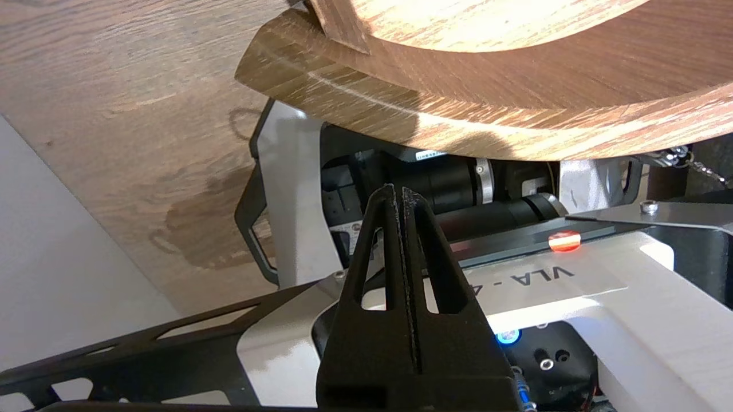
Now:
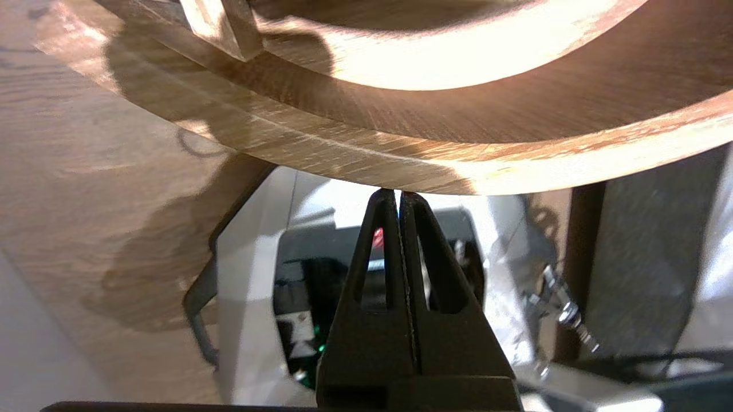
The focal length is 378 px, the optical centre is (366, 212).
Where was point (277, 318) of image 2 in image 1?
[330, 228]
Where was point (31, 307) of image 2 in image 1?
[110, 250]
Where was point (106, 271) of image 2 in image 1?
[168, 211]
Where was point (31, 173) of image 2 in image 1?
[84, 116]
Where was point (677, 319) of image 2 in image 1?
out of view
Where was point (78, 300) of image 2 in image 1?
[149, 241]
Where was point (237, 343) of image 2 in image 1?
[293, 254]
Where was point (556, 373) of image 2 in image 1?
[672, 210]
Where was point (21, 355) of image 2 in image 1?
[110, 292]
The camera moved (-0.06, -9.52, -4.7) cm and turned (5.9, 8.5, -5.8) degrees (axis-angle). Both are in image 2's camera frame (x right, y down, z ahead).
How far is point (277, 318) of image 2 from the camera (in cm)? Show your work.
Match in image 1: (330, 228)
Lens distortion: small
With the camera's turn undone = (330, 228) rotated by (-5.9, -8.5, 5.8) degrees = (268, 261)
Shift in y = 261 - 318 = -57 px
Pixels from centre = 261 - 212 = 49 px
Depth = (focal length × move down - pixels from centre × move ahead) / shift = (378 × (-9.52) - 49 × (-4.7)) / (-57) = (-3598.56 - (-230.3)) / (-57) = -3368.26 / (-57) = 59.1 cm
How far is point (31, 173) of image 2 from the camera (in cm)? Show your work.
Match in image 1: (84, 116)
Lens distortion: small
With the camera's turn undone = (84, 116) rotated by (-5.9, -8.5, 5.8) degrees = (6, 113)
Shift in y = 113 - 173 = -60 px
Pixels from centre = 113 - 212 = -99 px
Depth = (focal length × move down - pixels from centre × move ahead) / shift = (378 × (-9.52) - (-99) × (-4.7)) / (-60) = (-3598.56 - 465.3) / (-60) = -4063.86 / (-60) = 67.7 cm
